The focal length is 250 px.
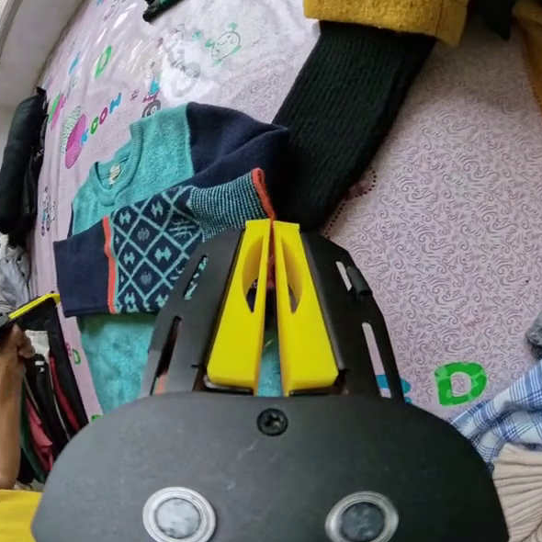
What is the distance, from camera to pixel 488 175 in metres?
0.13

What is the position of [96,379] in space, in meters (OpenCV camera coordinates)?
(-0.326, 0.223, 0.409)

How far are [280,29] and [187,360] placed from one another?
0.29 meters

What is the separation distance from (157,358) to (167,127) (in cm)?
27.4

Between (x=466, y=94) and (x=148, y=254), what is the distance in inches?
12.82

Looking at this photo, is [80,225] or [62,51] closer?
[80,225]

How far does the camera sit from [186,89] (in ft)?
0.81

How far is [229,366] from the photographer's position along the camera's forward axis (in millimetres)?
66

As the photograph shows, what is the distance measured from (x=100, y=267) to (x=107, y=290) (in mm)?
35

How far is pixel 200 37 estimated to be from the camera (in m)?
0.23

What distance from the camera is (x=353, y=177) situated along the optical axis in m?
0.17

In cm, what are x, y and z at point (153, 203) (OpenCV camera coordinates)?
(-11.8, -6.4, 23.5)

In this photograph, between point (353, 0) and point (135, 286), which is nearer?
point (353, 0)

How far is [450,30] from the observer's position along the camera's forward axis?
0.08m

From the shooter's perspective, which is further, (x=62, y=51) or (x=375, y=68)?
(x=62, y=51)

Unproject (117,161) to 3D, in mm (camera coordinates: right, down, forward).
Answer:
(-230, -153, 312)

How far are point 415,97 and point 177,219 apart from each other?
228 mm

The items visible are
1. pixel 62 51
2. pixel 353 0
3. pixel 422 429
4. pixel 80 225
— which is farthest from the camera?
pixel 62 51

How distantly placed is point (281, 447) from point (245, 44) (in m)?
0.32

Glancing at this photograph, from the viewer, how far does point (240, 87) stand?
0.690ft

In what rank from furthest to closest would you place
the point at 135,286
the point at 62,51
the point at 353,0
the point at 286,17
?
the point at 62,51 → the point at 135,286 → the point at 286,17 → the point at 353,0

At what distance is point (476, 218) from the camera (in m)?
0.14

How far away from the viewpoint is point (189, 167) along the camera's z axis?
239 millimetres
